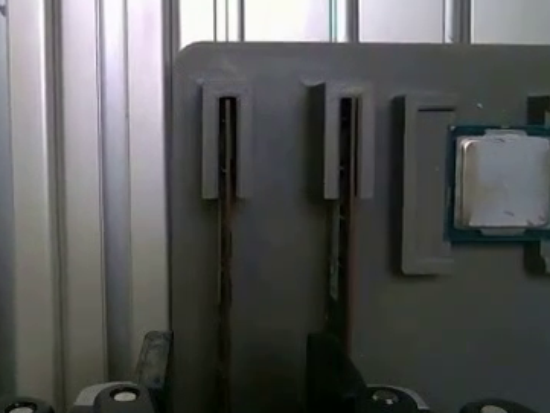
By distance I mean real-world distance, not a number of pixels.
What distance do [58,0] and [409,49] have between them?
118 millimetres

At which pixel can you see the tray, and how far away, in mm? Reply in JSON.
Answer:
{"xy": [473, 328], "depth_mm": 217}

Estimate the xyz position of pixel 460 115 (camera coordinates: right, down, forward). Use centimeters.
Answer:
(6.1, -3.1, 20.8)

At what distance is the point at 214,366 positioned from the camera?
8.06 inches

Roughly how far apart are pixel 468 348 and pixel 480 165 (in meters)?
0.064

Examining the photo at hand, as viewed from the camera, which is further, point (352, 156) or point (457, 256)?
point (457, 256)

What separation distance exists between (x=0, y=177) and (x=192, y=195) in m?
0.066

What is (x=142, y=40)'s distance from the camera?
0.642 feet

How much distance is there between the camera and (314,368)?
0.488 feet

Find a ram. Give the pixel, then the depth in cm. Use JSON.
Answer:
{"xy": [226, 212], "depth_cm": 19.2}

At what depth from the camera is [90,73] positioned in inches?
7.66

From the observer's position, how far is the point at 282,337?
0.681 ft

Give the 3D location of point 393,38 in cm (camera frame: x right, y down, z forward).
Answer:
(4.0, -5.7, 20.7)

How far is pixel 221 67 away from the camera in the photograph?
0.194 meters

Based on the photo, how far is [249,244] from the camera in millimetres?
202

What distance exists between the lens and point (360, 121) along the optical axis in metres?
0.181

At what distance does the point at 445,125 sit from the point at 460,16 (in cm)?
4.2

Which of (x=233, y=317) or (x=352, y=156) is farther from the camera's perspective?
(x=233, y=317)

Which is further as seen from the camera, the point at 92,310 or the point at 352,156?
the point at 92,310
